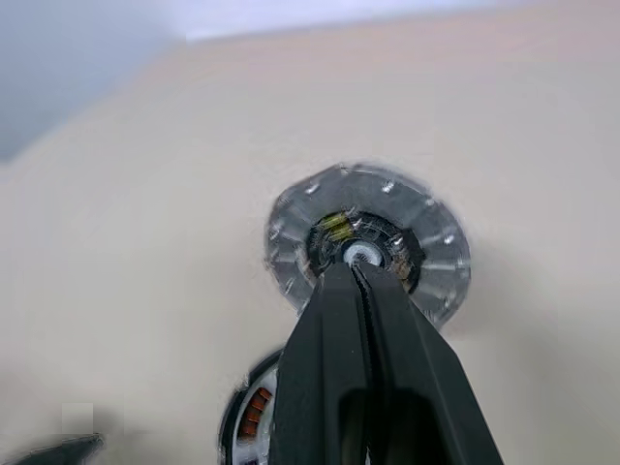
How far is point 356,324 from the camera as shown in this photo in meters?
0.07

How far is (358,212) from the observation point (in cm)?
13.2

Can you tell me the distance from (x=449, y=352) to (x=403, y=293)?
0.01 m

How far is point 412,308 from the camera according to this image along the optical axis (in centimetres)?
7.3

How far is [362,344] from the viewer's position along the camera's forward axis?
0.07m

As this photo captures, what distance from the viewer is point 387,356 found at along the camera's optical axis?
0.204 feet

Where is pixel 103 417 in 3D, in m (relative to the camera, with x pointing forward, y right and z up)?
(0.218, -0.117, -0.108)

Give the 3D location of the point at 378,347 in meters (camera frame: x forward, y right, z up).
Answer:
(0.065, 0.012, -0.020)

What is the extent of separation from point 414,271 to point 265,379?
9.4 centimetres

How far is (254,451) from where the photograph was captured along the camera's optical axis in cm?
17.0

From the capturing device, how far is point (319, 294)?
0.08 meters

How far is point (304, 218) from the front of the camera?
0.14m

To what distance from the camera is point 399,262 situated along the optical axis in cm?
13.1

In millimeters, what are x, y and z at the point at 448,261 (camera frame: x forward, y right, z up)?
(126, 47, -10)
